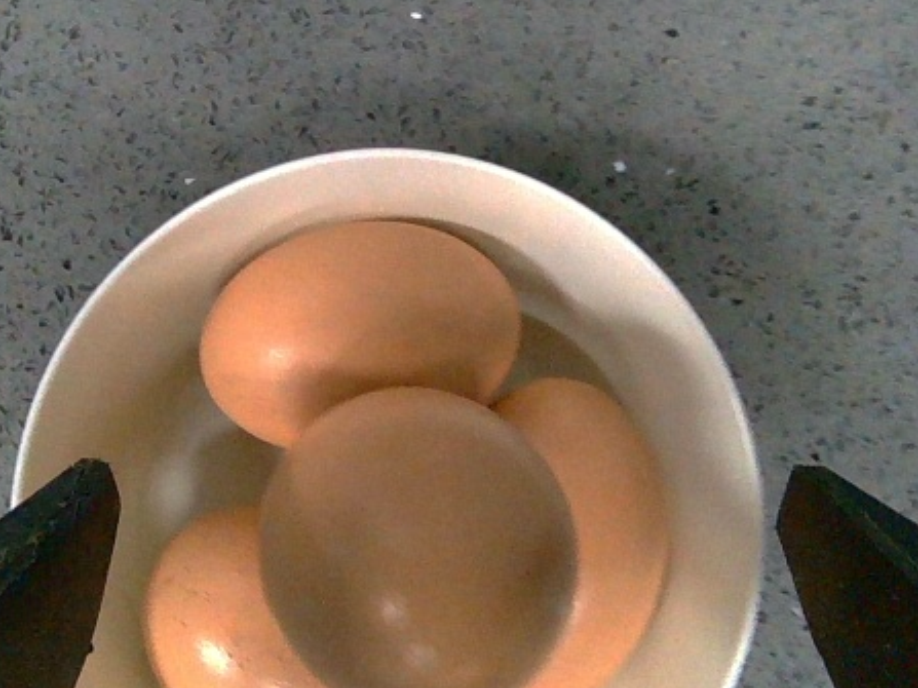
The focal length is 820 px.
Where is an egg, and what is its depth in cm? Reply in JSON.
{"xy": [352, 309], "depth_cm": 13.3}
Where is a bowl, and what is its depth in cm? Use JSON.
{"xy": [124, 401], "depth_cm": 14.0}
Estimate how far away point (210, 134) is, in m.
0.179
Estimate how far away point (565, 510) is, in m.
0.102
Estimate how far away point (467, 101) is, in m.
0.183
